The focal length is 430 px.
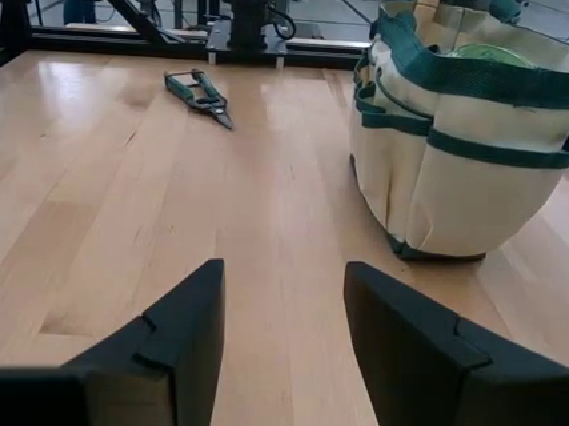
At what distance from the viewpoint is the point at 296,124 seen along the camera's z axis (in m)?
0.51

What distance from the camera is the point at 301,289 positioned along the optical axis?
28.9 centimetres

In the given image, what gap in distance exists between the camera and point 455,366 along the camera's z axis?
62 mm

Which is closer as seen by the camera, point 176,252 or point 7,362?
point 7,362

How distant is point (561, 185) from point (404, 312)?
17.91 inches

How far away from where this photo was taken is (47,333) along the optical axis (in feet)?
0.77

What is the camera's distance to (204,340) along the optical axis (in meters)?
0.08

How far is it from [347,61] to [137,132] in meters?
0.40

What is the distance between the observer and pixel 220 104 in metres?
0.52

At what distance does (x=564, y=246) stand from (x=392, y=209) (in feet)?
0.52

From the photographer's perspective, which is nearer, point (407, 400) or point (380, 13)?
point (407, 400)

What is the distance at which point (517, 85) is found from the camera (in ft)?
0.78

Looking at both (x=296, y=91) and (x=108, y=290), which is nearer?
(x=108, y=290)

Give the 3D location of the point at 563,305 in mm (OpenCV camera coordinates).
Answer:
(188, 63, 307)

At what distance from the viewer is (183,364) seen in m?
0.06

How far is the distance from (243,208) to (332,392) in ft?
0.57

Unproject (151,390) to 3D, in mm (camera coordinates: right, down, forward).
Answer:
(-16, 22, 51)

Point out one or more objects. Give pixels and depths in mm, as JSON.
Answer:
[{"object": "bag", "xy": [479, 128], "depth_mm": 251}, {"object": "shears", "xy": [199, 96], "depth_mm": 542}]
